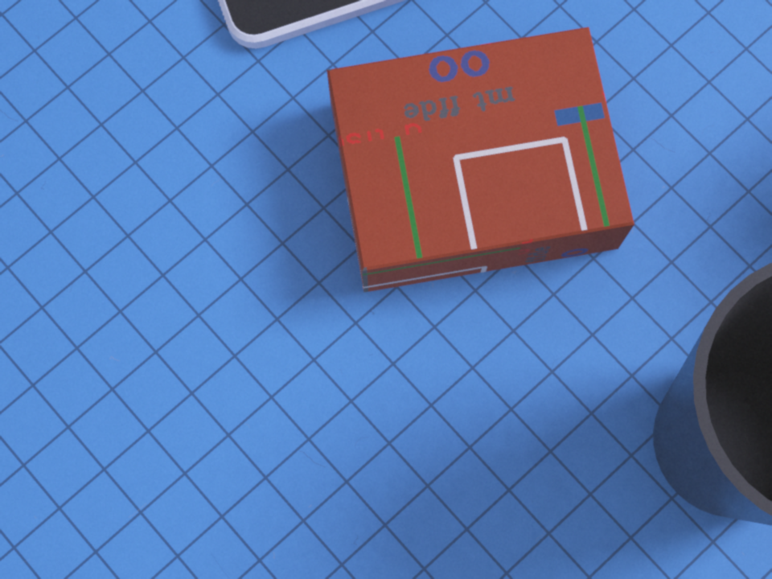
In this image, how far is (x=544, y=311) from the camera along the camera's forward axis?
419mm

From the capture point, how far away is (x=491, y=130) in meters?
0.401

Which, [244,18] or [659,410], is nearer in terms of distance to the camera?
[659,410]

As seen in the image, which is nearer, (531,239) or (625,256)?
(531,239)

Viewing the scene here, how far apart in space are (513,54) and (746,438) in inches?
5.63

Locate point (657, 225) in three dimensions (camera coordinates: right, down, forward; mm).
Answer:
(91, -21, 425)

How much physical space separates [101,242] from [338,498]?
11.6 cm

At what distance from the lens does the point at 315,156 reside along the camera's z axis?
1.415ft

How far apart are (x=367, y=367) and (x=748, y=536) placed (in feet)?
0.432

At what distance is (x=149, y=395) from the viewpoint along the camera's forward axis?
1.353ft

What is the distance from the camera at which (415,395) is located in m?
0.412

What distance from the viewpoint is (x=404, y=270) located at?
40.0cm

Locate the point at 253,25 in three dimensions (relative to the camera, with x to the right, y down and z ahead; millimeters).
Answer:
(-45, -90, 434)

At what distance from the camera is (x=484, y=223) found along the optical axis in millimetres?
394

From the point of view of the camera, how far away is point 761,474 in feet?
1.319

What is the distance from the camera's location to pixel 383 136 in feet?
1.315

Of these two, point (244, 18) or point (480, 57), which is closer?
point (480, 57)

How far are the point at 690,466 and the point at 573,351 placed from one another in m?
0.077

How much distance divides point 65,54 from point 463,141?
0.145 meters

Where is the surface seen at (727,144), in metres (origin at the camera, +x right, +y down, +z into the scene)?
(0.116, -0.049, 0.432)

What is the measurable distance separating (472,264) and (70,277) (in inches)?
5.23
